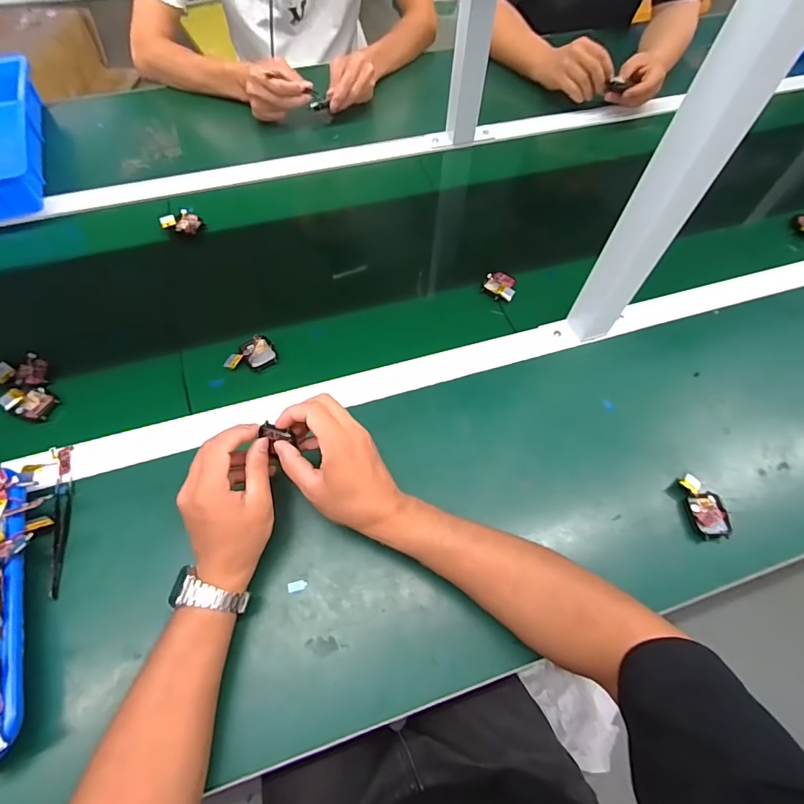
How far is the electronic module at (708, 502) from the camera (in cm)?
46.6
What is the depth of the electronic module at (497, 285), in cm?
60.9
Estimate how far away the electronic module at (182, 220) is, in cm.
64.9
